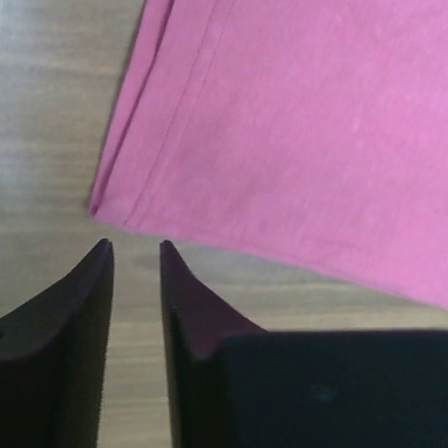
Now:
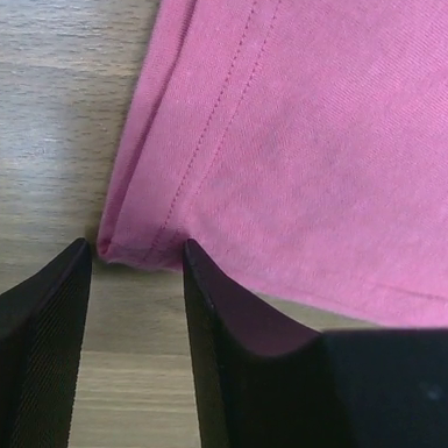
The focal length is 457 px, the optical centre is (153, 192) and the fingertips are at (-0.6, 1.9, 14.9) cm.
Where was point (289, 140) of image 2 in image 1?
[235, 124]
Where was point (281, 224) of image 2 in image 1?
[231, 190]
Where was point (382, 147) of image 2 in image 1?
[301, 128]
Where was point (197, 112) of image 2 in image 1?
[168, 102]
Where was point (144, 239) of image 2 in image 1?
[126, 206]
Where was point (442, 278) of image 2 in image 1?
[350, 228]
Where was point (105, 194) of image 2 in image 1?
[96, 170]
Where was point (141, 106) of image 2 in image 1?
[127, 96]
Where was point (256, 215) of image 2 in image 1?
[213, 184]
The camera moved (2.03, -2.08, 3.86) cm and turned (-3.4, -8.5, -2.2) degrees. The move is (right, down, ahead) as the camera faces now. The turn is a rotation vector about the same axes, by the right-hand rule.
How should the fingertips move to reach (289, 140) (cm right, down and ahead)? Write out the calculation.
Match in image 1: (235, 124)
Lens distortion: small
With the camera's turn undone = (235, 124) rotated by (3.4, 8.5, 2.2) degrees = (312, 97)
Shift in y = 97 - 140 = -43 px
Pixels from centre = 97 - 192 = -95 px
Depth = (focal length × move down - pixels from centre × move ahead) / shift = (457 × (-2.08) - (-95) × 3.86) / (-43) = (-950.56 - (-366.7)) / (-43) = -583.86 / (-43) = 13.6 cm
Right of the camera = (x - centre x) × depth / focal length = (289 - 153) × 13.6 / 457 = 4.0 cm
Down from the camera = (y - centre y) × depth / focal length = (140 - 192) × 13.6 / 457 = -1.5 cm
Offset = (right, down, depth) - fingertips = (4.0, -1.5, 13.6) - (-0.6, 1.9, 14.9) = (4.6, -3.4, -1.3) cm
Would closing now pinch that exact spot? no
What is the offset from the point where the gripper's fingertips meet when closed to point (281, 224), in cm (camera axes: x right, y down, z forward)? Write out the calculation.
Match in image 1: (231, 190)
Lens distortion: small
With the camera's turn undone = (231, 190) rotated by (3.4, 8.5, 2.2) degrees = (304, 167)
Shift in y = 167 - 224 = -57 px
Pixels from centre = 167 - 192 = -25 px
Depth = (focal length × move down - pixels from centre × move ahead) / shift = (457 × (-2.08) - (-25) × 3.86) / (-57) = (-950.56 - (-96.5)) / (-57) = -854.06 / (-57) = 15.0 cm
Right of the camera = (x - centre x) × depth / focal length = (281 - 153) × 15.0 / 457 = 4.2 cm
Down from the camera = (y - centre y) × depth / focal length = (224 - 192) × 15.0 / 457 = 1.1 cm
Offset = (right, down, depth) - fingertips = (4.2, 1.1, 15.0) - (-0.6, 1.9, 14.9) = (4.8, -0.8, 0.1) cm
Would closing now pinch that exact spot? maybe
